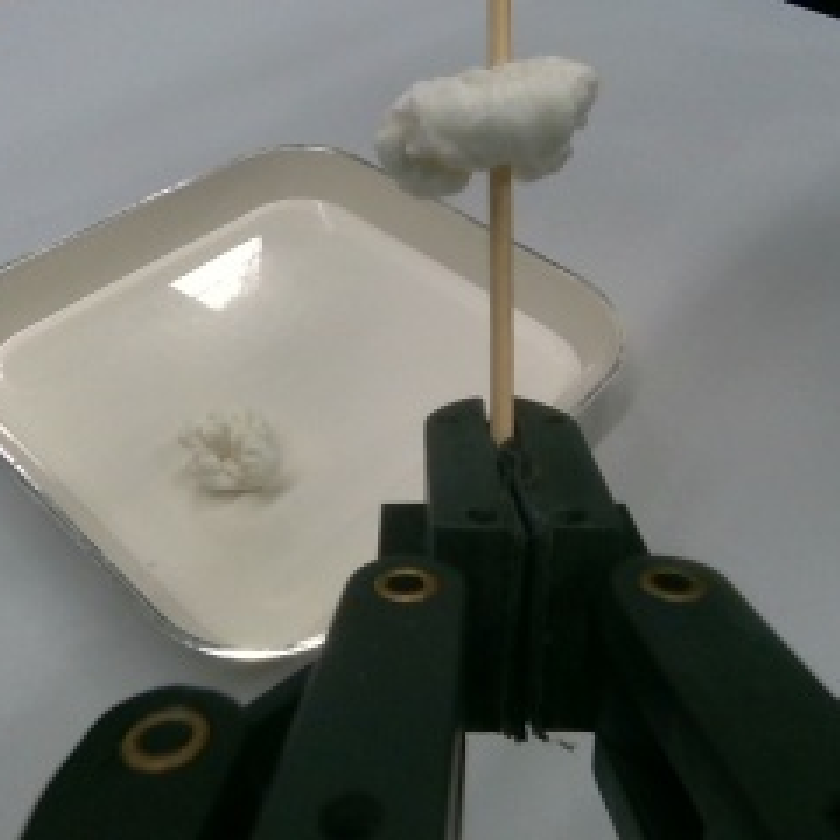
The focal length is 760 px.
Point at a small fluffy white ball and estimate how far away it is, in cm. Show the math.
Location: (232, 463)
Opposite edges: (189, 467), (275, 438)
Size in the image = √((275 − 189)² + (467 − 438)²) = 91 px
Real size ≈ 2.2 cm
Distance from the camera = focal length × real size / size in the image = 760 × 2.2 / 91 = 18.4 cm
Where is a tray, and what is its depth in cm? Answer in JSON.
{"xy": [274, 292], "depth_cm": 24.1}
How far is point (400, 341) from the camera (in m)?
0.229
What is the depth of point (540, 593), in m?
0.079
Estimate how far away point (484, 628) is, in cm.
8.0
